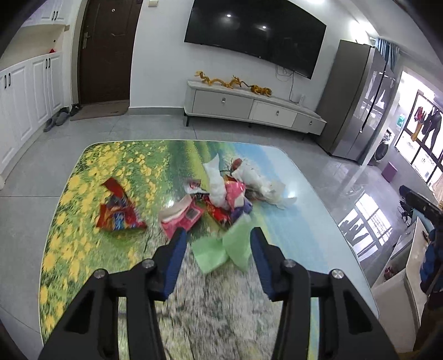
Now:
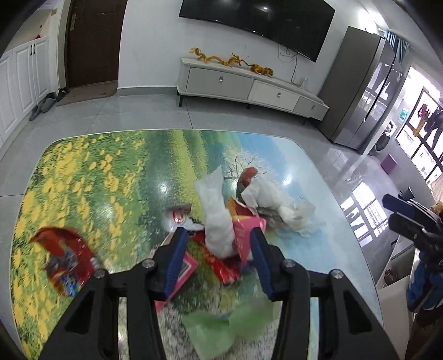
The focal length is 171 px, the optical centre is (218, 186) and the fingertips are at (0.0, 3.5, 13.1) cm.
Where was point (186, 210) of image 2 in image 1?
[198, 184]
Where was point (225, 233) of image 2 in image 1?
[220, 187]
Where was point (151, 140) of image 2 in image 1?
[171, 146]
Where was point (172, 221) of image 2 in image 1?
[189, 188]
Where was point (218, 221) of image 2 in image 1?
[216, 181]
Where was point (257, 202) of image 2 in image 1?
[242, 179]
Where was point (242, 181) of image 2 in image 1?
[233, 167]
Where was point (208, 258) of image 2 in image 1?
[210, 210]
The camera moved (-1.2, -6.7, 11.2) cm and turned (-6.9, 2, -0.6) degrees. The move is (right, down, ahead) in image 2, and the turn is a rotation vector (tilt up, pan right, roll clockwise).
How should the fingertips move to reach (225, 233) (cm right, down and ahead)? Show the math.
Same point in image 1: (220, 187)
Lens distortion: small
With the camera's turn undone = (220, 187) rotated by (6.9, -2, 0.6) degrees = (214, 166)
Parallax in y = 166 - 233 = -67 px
Pixels from centre = 166 - 186 = -20 px
Depth = (focal length * move down - pixels from centre * move ahead) / parallax = (171 * (-6.7) - (-20) * 11.2) / (-67) = (-1145.7 - (-224)) / (-67) = -921.7 / (-67) = 13.8 cm
Right of the camera = (x - centre x) * depth / focal length = (225 - 218) * 13.8 / 171 = 0.6 cm
Down from the camera = (y - centre y) * depth / focal length = (233 - 186) * 13.8 / 171 = 3.8 cm
Offset = (right, down, depth) - fingertips = (0.6, 3.8, 13.8) - (0.0, 3.5, 13.1) = (0.6, 0.3, 0.7) cm
Is that point where the fingertips would close? maybe
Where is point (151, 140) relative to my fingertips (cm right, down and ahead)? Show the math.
Same point in image 1: (171, 146)
Lens distortion: too large to triangulate
Depth by eye ≈ 27.1 cm
Right of the camera ≈ -11.6 cm
Down from the camera ≈ -8.0 cm
Offset = (right, down, depth) - fingertips = (-11.6, -8.0, 27.1) - (0.0, 3.5, 13.1) = (-11.6, -11.5, 14.0) cm
Is that point where the fingertips would close? no
